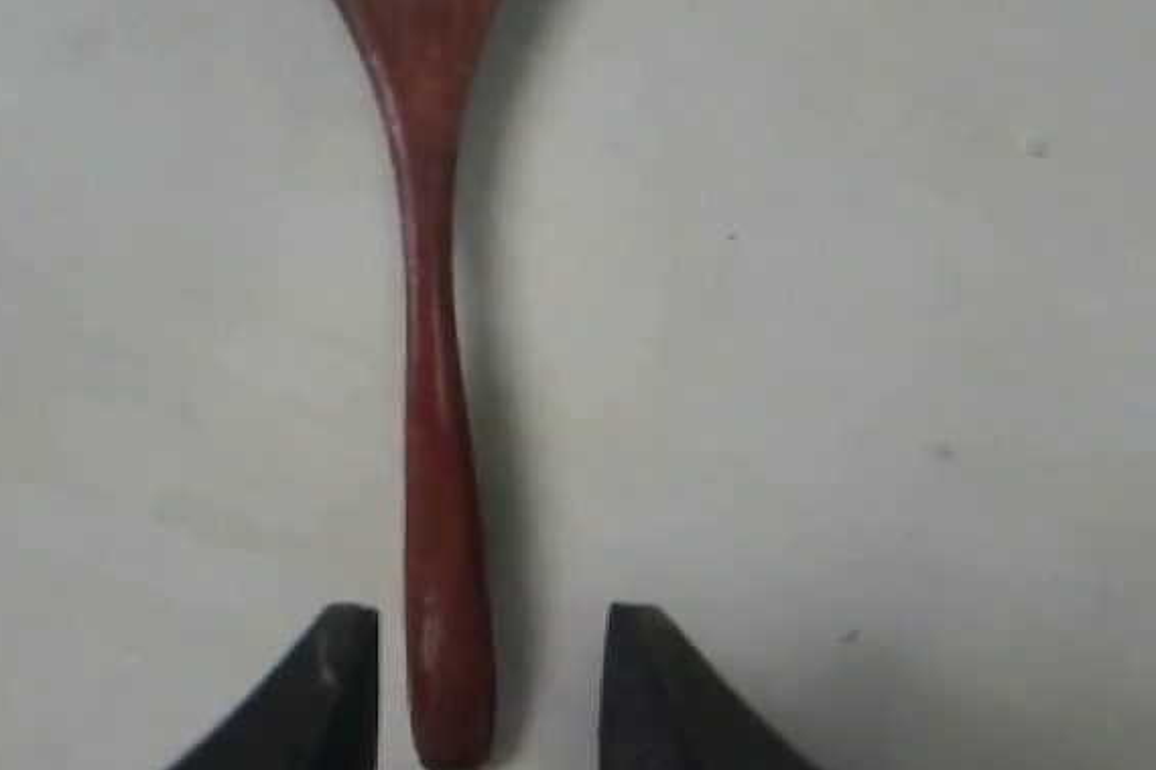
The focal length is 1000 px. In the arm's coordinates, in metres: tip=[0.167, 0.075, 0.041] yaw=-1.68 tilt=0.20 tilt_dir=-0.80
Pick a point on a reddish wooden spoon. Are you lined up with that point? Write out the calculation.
Reddish wooden spoon: at (417, 15)
Spot straight below the gripper: (462, 558)
Gap right in the image ≈ -0.008 m
Gap up in the image ≈ 0.081 m
Image right, in the arm's axes = (cos(yaw), sin(yaw)) = (cos(-1.68), sin(-1.68)) = (-0.109, -0.994)
Image up, in the arm's axes = (-sin(yaw), cos(yaw)) = (0.994, -0.109)
Move = gap right × image right + gap up × image up = -0.008 × (-0.109, -0.994) + 0.081 × (0.994, -0.109) = (0.081, -0.001) m
New position = tip + move = (0.167, 0.075) + (0.081, -0.001) = (0.248, 0.074) m
Length of the move = √(0.081² + (-0.001)²) = 0.081 m
Lined up (within 0.02 m)? 0.081 ≥ 0.02, so no
